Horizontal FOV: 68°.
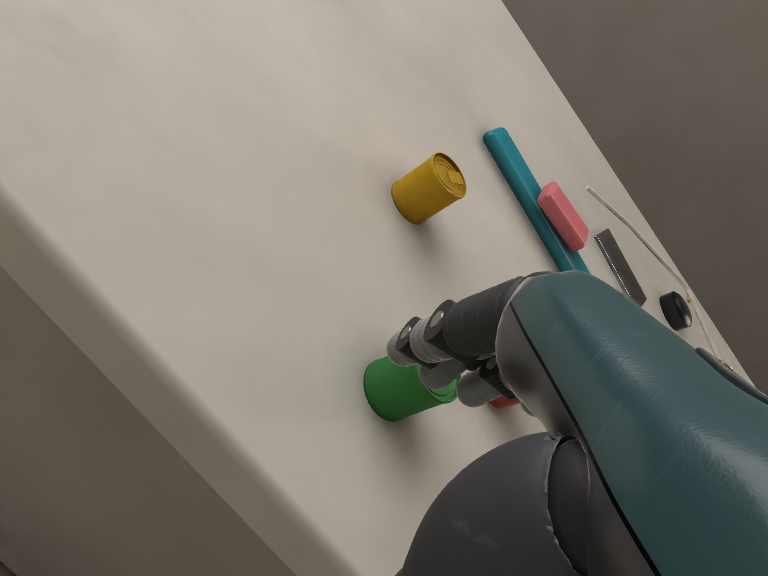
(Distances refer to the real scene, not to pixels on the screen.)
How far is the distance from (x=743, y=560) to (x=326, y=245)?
41.3 centimetres

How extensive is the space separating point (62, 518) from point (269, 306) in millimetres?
455

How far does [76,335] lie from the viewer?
338 millimetres

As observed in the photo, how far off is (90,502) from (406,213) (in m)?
0.439

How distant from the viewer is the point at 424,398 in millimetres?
400

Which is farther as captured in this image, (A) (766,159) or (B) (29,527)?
(A) (766,159)

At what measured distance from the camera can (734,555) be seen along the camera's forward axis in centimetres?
6.5

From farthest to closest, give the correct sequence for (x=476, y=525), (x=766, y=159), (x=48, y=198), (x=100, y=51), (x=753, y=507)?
(x=766, y=159), (x=100, y=51), (x=48, y=198), (x=476, y=525), (x=753, y=507)

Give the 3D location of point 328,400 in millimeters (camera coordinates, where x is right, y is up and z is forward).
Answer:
(-39, -78, 400)

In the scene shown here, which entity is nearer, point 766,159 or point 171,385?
point 171,385

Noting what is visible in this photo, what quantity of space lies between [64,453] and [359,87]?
0.467 m

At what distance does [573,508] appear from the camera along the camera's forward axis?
0.089m

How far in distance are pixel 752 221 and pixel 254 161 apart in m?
2.569

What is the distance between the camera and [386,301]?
0.489 meters

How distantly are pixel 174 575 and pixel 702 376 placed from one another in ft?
2.125

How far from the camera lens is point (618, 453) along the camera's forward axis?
0.084 meters

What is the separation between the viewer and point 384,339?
0.467 m

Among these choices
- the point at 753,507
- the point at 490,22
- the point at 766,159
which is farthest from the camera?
the point at 766,159

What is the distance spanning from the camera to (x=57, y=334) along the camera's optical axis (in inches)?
17.51

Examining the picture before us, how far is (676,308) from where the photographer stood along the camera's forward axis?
1.019 m

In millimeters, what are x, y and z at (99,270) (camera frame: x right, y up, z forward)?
(-159, 10, 320)

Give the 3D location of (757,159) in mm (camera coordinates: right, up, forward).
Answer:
(1486, 511, 2284)
